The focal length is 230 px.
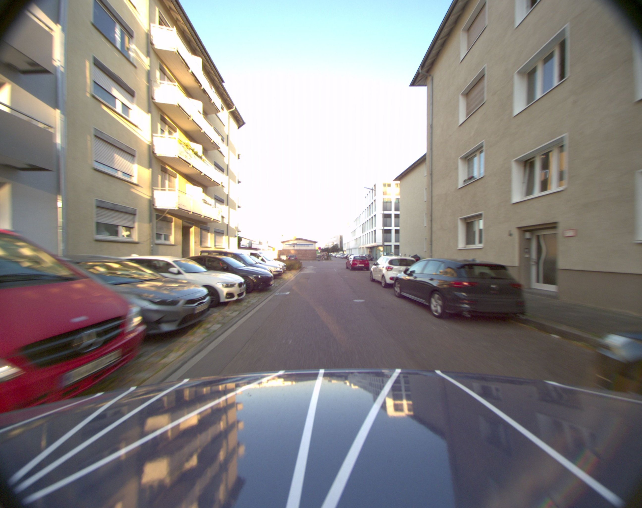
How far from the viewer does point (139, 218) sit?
1103 centimetres

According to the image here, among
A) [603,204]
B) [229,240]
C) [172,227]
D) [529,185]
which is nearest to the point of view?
[603,204]

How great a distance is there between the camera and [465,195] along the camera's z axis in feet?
35.7

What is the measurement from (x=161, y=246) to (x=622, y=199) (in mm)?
17521

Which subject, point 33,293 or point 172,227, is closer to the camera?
point 33,293

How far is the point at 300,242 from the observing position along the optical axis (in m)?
48.3

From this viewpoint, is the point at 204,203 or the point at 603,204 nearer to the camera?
the point at 603,204

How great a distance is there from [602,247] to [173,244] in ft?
58.3

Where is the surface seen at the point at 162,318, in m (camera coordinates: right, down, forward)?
(-2.74, 1.06, 3.85)

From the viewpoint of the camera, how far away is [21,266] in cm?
272

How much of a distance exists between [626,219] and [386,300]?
6.05m

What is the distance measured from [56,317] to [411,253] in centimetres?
2942

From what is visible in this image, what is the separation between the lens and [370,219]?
5718 centimetres

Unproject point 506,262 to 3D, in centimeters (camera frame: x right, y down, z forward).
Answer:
(691, 20, 845)

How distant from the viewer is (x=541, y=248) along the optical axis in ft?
25.2

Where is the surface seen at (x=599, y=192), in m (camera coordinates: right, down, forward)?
(6.90, -1.59, 5.61)

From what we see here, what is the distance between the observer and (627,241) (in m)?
5.10

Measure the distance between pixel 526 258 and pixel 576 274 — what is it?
1776 millimetres

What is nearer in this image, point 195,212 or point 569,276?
point 569,276

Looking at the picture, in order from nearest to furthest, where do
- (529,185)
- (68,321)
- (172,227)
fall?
(68,321)
(529,185)
(172,227)

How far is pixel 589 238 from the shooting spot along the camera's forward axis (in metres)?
5.78

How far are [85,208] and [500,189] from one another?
1588cm

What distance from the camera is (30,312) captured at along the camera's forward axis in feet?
7.13
